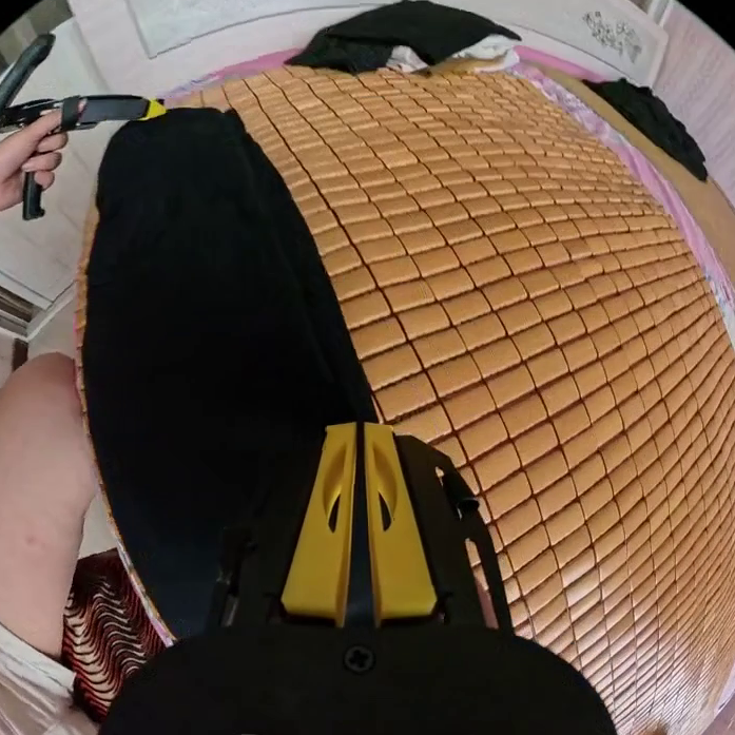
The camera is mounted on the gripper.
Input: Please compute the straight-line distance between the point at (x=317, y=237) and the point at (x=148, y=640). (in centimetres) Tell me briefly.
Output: Somewhere around 52.7 cm.
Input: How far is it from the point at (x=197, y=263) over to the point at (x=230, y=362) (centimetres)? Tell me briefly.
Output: The distance is about 9.7 cm.
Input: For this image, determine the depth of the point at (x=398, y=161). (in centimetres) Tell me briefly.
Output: Maybe 28.1 cm.
